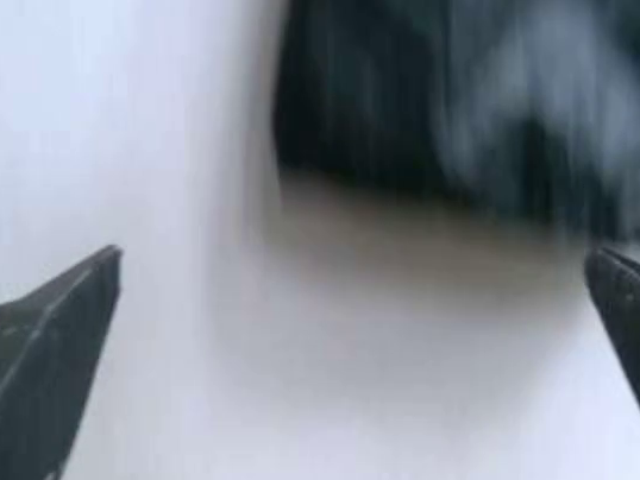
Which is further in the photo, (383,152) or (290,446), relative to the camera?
(290,446)

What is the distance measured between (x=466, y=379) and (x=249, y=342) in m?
0.18

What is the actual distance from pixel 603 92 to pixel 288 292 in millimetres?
232

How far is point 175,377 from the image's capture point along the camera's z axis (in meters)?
0.44

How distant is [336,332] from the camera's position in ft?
1.47

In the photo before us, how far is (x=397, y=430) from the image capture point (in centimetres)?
47.9

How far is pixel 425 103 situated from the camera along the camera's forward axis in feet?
1.14

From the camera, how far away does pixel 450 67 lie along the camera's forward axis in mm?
345

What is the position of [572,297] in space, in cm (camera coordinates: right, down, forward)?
(20.5, 3.5, 47.8)

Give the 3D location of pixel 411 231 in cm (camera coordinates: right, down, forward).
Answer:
(6.8, -0.5, 43.9)

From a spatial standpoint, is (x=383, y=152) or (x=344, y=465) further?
(x=344, y=465)

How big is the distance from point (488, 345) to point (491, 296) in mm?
32

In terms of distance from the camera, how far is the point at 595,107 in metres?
0.37

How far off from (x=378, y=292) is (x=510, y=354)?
123 mm

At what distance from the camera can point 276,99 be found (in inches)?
14.25

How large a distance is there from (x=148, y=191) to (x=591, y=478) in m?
0.43

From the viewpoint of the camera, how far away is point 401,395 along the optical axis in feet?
1.55

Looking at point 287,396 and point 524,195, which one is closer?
point 524,195

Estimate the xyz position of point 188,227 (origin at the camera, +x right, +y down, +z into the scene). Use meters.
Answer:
(-0.093, -0.006, 0.409)

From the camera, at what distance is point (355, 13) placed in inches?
13.35

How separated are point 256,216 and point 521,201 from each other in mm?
177
